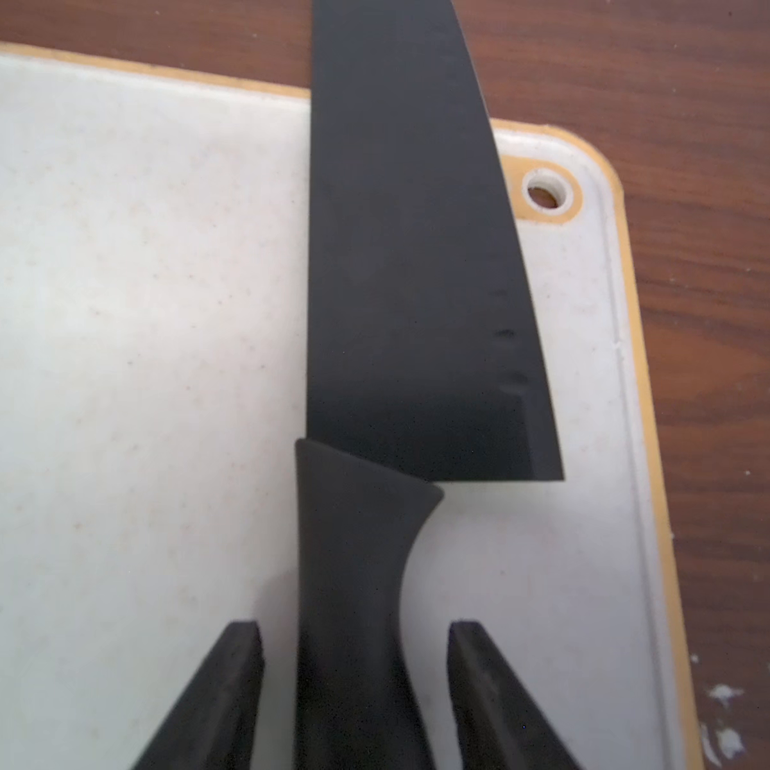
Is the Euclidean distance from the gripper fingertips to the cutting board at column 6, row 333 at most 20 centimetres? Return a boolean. true
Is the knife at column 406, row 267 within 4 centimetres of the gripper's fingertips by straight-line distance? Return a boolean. false
